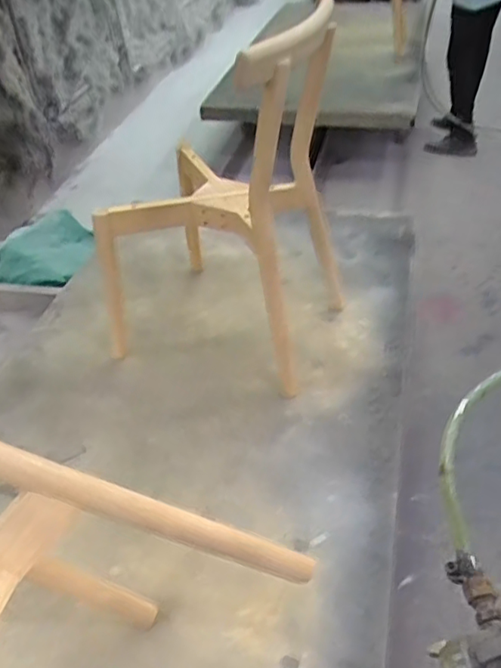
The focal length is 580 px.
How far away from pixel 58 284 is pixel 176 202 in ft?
3.74

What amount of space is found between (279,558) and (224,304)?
3.089ft

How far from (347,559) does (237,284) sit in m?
0.98

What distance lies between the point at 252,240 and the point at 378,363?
16.86 inches

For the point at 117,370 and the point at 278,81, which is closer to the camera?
the point at 278,81

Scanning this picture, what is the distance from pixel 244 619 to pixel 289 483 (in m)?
0.28

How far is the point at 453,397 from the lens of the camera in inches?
71.81

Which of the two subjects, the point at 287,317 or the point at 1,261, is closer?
the point at 287,317

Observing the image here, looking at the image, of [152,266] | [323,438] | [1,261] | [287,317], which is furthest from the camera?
[1,261]

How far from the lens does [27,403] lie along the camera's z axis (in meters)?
1.41

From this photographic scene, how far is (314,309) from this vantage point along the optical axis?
5.201 ft

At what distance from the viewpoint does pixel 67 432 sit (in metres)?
1.42

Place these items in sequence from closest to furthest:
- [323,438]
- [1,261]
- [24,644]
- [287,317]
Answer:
1. [24,644]
2. [323,438]
3. [287,317]
4. [1,261]

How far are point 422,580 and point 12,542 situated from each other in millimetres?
1120

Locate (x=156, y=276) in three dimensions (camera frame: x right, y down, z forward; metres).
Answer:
(-0.278, -0.169, 1.736)

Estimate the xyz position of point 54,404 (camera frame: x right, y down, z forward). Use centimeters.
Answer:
(-47.4, 17.1, 140.8)

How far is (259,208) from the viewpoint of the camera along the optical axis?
1304mm

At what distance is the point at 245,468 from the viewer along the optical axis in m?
1.29

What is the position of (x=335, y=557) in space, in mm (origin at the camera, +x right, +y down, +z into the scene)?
(160, 418, 1078)

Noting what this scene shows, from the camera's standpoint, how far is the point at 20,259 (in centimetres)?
225.4

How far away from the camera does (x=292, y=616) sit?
0.99 meters

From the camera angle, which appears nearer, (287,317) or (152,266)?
(287,317)

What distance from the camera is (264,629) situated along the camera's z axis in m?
0.96
